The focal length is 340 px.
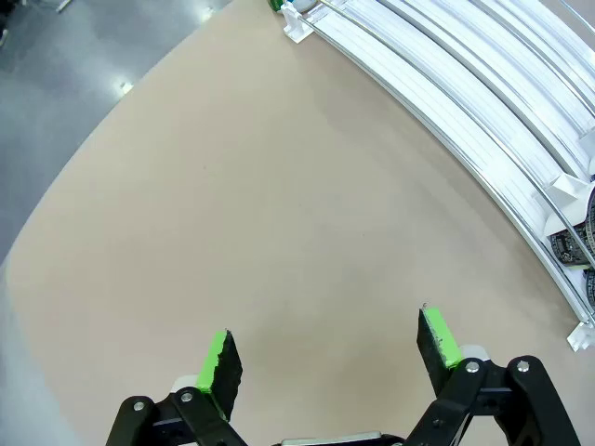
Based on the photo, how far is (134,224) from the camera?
0.944ft

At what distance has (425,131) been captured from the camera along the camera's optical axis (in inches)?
9.56

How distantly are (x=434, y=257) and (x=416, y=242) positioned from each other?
0.017 meters

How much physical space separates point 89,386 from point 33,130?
7.064 ft

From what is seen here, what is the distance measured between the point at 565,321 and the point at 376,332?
0.531 ft

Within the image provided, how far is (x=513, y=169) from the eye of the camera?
21.8 centimetres

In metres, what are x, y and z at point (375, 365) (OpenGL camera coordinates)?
(0.058, -0.103, -0.232)

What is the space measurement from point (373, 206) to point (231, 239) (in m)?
0.114

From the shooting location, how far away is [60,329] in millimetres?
299

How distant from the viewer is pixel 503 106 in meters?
0.224

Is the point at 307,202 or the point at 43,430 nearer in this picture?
the point at 307,202

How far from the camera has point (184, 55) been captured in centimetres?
30.0

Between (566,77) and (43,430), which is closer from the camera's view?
(566,77)

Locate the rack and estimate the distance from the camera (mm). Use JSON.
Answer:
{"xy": [483, 150], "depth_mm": 224}

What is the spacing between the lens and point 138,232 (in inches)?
11.26

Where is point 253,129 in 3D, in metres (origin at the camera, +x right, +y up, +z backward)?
(-0.036, 0.082, -0.273)

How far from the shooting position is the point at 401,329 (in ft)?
0.758
